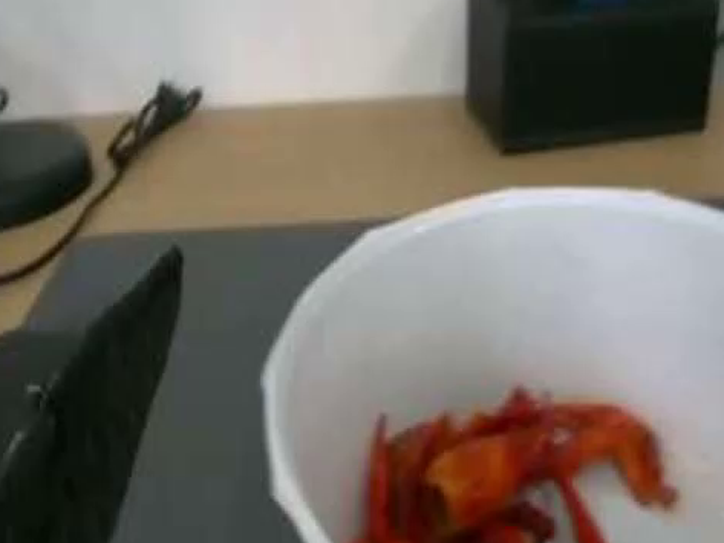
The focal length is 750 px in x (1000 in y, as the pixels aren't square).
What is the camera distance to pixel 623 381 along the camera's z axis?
0.339 metres

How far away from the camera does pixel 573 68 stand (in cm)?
62.7

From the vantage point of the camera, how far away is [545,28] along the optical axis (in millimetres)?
614

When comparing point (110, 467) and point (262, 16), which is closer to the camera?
point (110, 467)

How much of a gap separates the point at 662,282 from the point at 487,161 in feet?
1.046

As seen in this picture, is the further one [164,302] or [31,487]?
[164,302]

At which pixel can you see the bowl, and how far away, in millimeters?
[591, 477], 328 millimeters

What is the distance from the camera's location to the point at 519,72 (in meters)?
0.623

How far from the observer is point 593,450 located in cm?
32.8

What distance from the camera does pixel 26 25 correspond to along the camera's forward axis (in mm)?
770

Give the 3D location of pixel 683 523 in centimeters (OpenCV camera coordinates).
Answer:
(13.7, 8.1, 30.7)

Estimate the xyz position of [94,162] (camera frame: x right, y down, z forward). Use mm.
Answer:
(-241, -74, 691)

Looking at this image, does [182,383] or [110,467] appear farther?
[182,383]

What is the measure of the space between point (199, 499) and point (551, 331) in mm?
178

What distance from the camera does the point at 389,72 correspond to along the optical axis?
0.787 m

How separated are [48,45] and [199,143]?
0.624 ft

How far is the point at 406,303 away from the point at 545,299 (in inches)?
2.69

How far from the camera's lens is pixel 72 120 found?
31.13 inches
